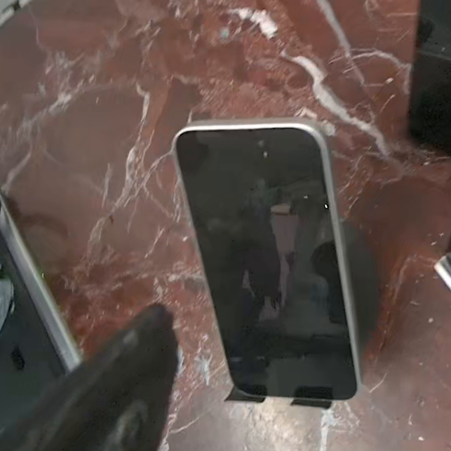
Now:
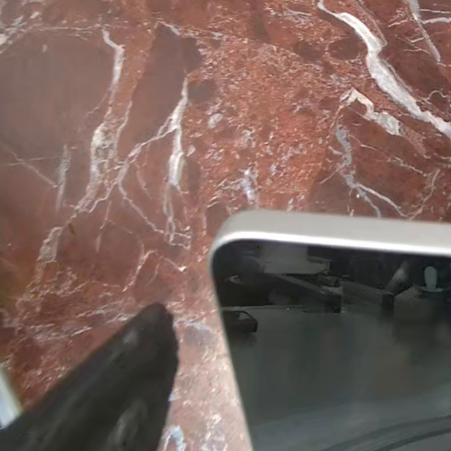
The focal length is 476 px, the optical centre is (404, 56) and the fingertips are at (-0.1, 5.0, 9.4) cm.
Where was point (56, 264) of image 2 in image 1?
[100, 243]
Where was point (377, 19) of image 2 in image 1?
[320, 58]
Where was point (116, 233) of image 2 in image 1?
[141, 218]
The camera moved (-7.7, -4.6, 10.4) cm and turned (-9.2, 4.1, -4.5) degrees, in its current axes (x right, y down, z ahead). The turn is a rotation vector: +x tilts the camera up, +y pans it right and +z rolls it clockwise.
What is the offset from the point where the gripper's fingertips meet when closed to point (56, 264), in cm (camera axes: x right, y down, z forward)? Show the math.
Match in image 1: (100, 243)
Lens distortion: small
Corrected for the turn = (100, 243) rotated by (9.2, -4.1, 4.5) degrees = (54, 141)
Shift in y = 141 - 264 = -123 px
Pixels from centre = 141 - 56 = 85 px
Depth = (focal length × move down - pixels from centre × move ahead) / shift = (476 × (-4.6) - 85 × 10.4) / (-123) = (-2189.6 - 884) / (-123) = -3073.6 / (-123) = 25.0 cm
Right of the camera ≈ -18.3 cm
Down from the camera ≈ 10.2 cm
From the fingertips = (right, down, depth) - fingertips = (-18.3, 10.2, 25.0) - (-0.1, 5.0, 9.4) = (-18.2, 5.2, 15.6) cm
Would closing now pinch that exact spot? no
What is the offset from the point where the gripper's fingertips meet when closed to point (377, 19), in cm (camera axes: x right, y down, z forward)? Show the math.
Match in image 1: (320, 58)
Lens distortion: small
Corrected for the turn = (320, 58) rotated by (9.2, -4.1, 4.5) degrees = (286, -28)
Shift in x = 286 - 377 = -91 px
Pixels from centre = 286 - 404 = -118 px
Depth = (focal length × move right - pixels from centre × move ahead) / shift = (476 × (-7.7) - (-118) × 10.4) / (-91) = (-3665.2 - (-1227.2)) / (-91) = -2438 / (-91) = 26.8 cm
Right of the camera = (x - centre x) × depth / focal length = (377 - 404) × 26.8 / 476 = -1.5 cm
Down from the camera = (y - centre y) × depth / focal length = (19 - 56) × 26.8 / 476 = -2.1 cm
From the fingertips = (right, down, depth) - fingertips = (-1.5, -2.1, 26.8) - (-0.1, 5.0, 9.4) = (-1.4, -7.1, 17.4) cm
Would closing now pinch that exact spot? no
